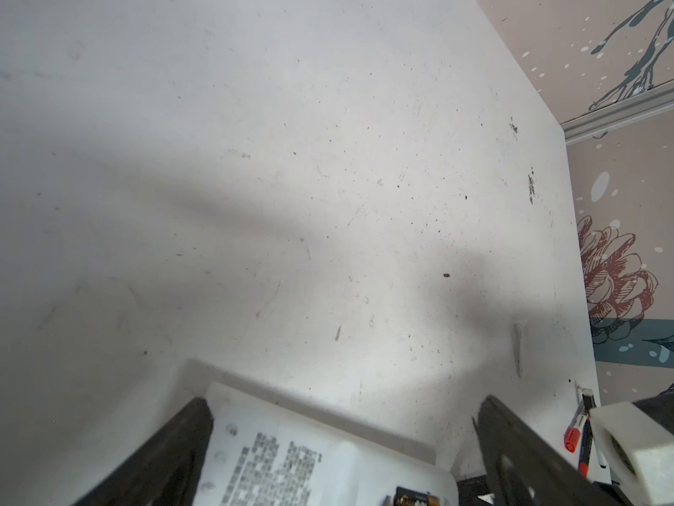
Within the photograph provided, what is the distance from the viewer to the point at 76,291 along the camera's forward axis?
0.100m

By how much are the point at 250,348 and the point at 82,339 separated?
0.061 metres

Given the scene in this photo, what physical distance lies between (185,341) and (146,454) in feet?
0.169

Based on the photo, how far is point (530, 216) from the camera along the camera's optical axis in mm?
423

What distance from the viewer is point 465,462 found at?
23.5 cm

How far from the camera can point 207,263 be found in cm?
12.8

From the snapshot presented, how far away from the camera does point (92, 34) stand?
0.360ft

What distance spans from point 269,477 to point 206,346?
0.056 metres

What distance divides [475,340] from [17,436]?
294mm

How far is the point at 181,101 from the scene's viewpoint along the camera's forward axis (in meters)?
0.127

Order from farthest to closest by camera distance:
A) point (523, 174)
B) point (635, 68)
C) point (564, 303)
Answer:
point (635, 68) → point (564, 303) → point (523, 174)

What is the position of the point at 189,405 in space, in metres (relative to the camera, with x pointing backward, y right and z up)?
(-0.090, -0.045, -0.044)

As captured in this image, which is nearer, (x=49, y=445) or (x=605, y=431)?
(x=49, y=445)

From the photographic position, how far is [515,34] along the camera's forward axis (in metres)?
0.481

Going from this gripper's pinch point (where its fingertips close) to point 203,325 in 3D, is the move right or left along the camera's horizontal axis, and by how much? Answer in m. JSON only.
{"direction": "left", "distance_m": 0.058}

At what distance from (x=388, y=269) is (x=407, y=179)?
76mm

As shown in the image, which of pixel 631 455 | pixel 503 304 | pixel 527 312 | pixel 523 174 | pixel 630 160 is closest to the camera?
pixel 631 455

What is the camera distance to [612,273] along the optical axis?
608mm

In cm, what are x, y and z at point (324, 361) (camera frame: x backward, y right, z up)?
(-16.0, -0.7, -5.6)

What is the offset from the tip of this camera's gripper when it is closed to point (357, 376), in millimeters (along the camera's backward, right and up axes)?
(-78, 11, -21)

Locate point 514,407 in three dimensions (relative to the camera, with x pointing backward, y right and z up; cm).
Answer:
(-30.6, 19.1, -15.5)

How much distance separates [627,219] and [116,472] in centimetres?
86.8

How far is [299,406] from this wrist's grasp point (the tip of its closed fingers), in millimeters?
62

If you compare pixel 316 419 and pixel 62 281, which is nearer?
pixel 62 281

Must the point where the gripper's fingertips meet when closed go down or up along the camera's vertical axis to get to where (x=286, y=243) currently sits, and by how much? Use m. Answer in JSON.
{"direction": "up", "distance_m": 0.054}

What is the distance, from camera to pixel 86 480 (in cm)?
9.7

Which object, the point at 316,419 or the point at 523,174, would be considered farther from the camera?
the point at 523,174
